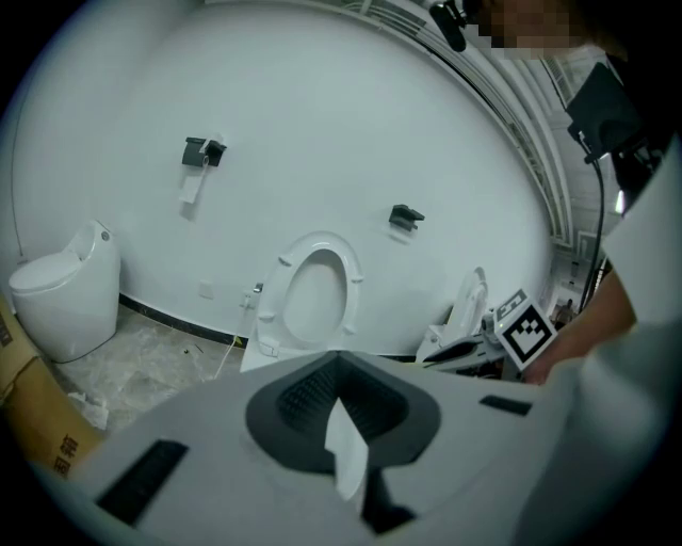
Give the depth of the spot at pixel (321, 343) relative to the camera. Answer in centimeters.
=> approximately 53.2 cm
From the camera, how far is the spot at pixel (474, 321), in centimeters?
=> approximately 90.2 cm
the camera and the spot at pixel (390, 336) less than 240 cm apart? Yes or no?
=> yes
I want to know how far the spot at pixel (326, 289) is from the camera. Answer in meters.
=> approximately 0.589 m
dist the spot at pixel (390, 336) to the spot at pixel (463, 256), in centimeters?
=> approximately 88.4 cm
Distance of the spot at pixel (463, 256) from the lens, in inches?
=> approximately 44.6 in
